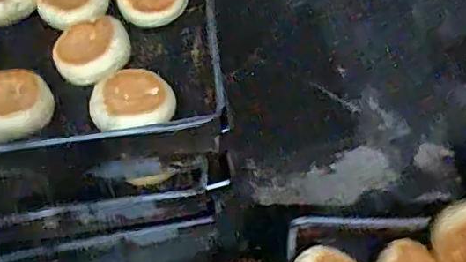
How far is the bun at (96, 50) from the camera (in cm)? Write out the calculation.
Edge pixels: (56, 69), (126, 29)
Actual size ≈ 10.2 cm
Apparent size = √((126 - 56)² + (69 - 29)²) = 81 px
Focal length ≈ 500 px
Depth = focal length · actual size / apparent size = 500 · 10.2 / 81 = 63.0 cm
